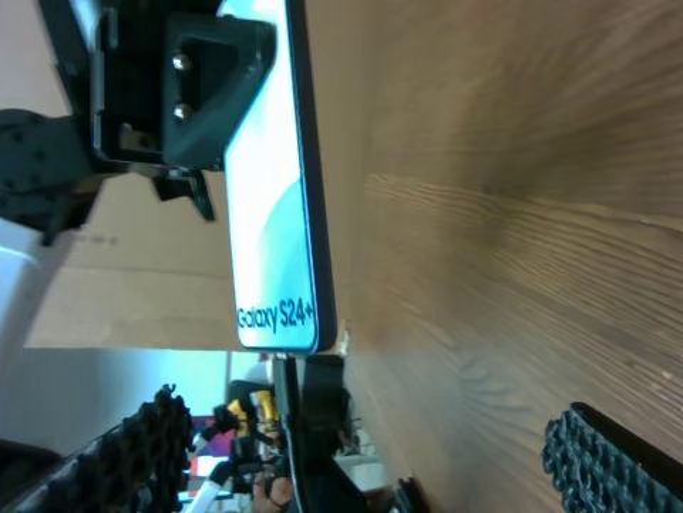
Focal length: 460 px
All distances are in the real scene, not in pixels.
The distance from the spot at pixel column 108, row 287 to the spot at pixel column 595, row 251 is 74.9 cm.
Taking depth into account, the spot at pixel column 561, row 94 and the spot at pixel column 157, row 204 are 65.2 cm apart.
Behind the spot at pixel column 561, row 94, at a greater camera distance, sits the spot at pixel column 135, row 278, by 45.8 cm.
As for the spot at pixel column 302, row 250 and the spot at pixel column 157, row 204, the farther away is the spot at pixel column 157, row 204.
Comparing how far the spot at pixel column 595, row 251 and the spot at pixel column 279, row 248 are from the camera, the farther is the spot at pixel column 595, row 251.
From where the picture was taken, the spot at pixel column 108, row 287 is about 79.8 cm away.
